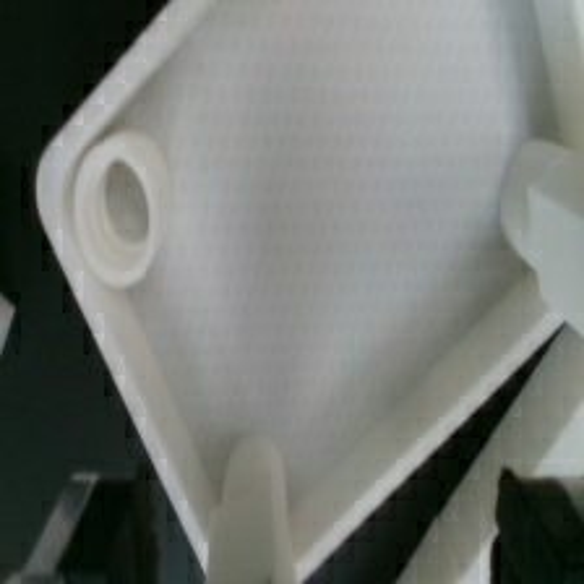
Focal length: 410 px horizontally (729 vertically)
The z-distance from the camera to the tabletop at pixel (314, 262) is 20.5 centimetres.
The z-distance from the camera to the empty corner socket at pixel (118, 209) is 19.1 centimetres.
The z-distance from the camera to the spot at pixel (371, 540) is 24.0 centimetres.
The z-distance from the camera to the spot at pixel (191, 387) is 21.1 centimetres.
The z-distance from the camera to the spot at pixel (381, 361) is 21.8 centimetres.
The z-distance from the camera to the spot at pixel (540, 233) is 17.9 centimetres.
